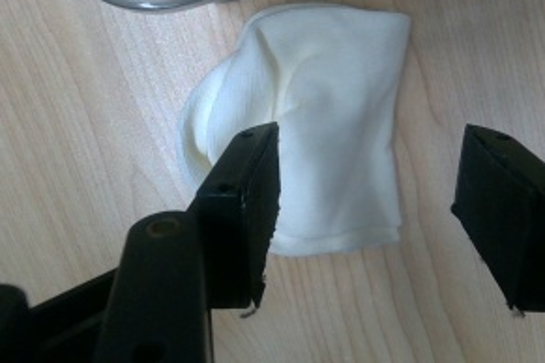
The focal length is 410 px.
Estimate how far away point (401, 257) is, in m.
0.183
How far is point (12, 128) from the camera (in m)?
0.166
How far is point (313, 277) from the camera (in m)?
0.183
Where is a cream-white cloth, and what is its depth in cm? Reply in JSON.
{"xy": [308, 77], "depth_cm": 15.8}
